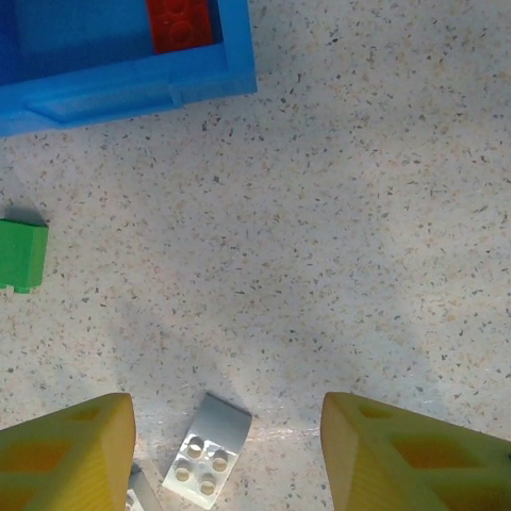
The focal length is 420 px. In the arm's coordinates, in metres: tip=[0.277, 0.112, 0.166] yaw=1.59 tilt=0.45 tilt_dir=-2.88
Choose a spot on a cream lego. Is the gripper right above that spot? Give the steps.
Cream lego: at (209, 458)
Where the gripper would land: (256, 312)
Offset right in the picture: about -0.027 m
Offset up in the picture: about -0.082 m
Picture right, in the arm's axes = (cos(yaw), sin(yaw)) = (cos(1.59), sin(1.59)) = (-0.019, 1.000)
Picture up, in the arm's axes = (-sin(yaw), cos(yaw)) = (-1.000, -0.019)
Move = offset right * picture right + offset up * picture up = -0.027 * (-0.019, 1.000) + (-0.082) * (-1.000, -0.019) = (0.083, -0.025) m
Target = tip + move = (0.277, 0.112) + (0.083, -0.025) = (0.360, 0.087) m
Length of the move = sqrt(0.083^2 + (-0.025)^2) = 0.087 m
Lined up (within 0.02 m)? 0.087 >= 0.02, so no
